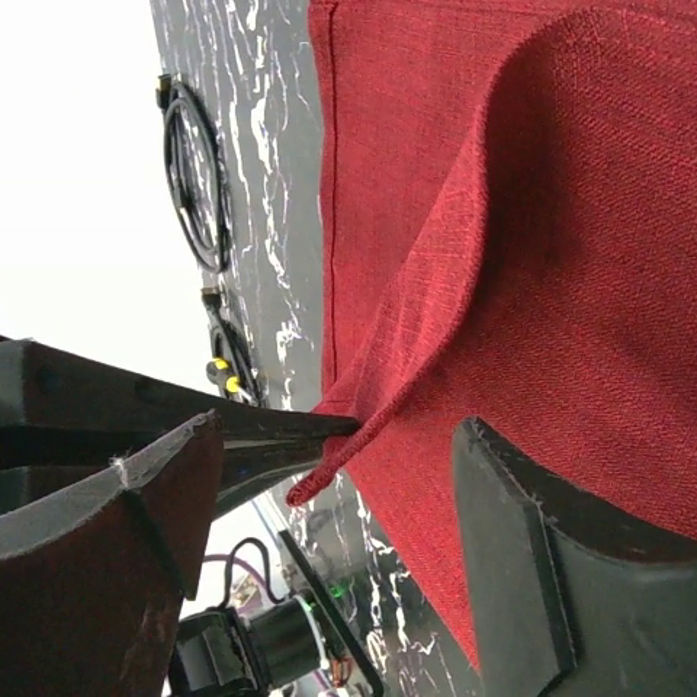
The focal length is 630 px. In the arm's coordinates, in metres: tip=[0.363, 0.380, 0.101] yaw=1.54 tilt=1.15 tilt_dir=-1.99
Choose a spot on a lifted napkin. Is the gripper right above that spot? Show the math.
Lifted napkin: at (693, 291)
Where the gripper would land: (580, 357)
Gap right in the picture ≈ 0.027 m
Gap up in the picture ≈ 0.032 m
Picture right, in the arm's axes = (cos(yaw), sin(yaw)) = (cos(1.54), sin(1.54)) = (0.031, 1.000)
Picture up, in the arm's axes = (-sin(yaw), cos(yaw)) = (-1.000, 0.031)
Move = gap right × picture right + gap up × picture up = 0.027 × (0.031, 1.000) + 0.032 × (-1.000, 0.031) = (-0.031, 0.028) m
Goal = tip + move = (0.363, 0.380) + (-0.031, 0.028) = (0.332, 0.408) m
Length of the move = √((-0.031)² + 0.028²) = 0.042 m
Lined up (within 0.02 m)? 0.042 ≥ 0.02, so no
